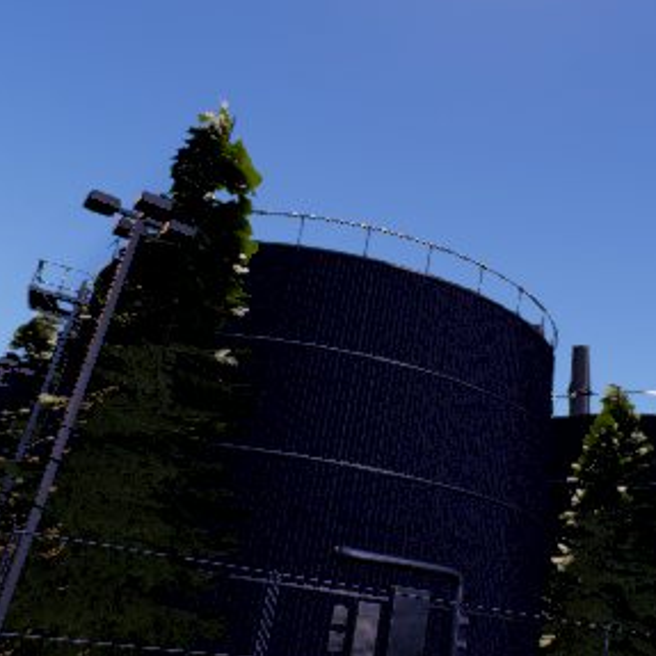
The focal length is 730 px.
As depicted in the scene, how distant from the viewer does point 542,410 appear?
25.8 meters

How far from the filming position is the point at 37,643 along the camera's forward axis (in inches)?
640

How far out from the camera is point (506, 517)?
74.6ft

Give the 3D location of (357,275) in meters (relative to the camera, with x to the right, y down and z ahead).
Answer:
(1.07, -1.67, 22.46)

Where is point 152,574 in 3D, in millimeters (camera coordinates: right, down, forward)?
(-3351, 4868, 16261)

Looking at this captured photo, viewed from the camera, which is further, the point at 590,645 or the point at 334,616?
the point at 590,645

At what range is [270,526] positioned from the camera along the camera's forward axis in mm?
20067

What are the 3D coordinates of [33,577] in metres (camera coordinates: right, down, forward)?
(-5.64, 4.82, 16.38)

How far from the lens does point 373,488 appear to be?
20673mm

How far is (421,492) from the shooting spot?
2109 cm

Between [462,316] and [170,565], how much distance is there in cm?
1134

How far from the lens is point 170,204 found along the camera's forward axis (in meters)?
16.6

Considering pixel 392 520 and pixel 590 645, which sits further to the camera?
pixel 590 645

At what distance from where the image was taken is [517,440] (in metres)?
23.8

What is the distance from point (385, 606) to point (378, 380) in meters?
5.87

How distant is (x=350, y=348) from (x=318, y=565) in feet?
19.0

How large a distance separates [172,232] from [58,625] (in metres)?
8.24

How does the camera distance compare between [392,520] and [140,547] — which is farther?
[392,520]

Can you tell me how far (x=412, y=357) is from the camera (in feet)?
72.3

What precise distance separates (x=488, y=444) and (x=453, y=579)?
413 cm

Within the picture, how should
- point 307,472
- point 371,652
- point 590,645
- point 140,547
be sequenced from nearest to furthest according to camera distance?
point 140,547 → point 371,652 → point 307,472 → point 590,645

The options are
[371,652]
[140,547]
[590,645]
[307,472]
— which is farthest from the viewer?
[590,645]

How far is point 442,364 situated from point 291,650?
27.9 feet
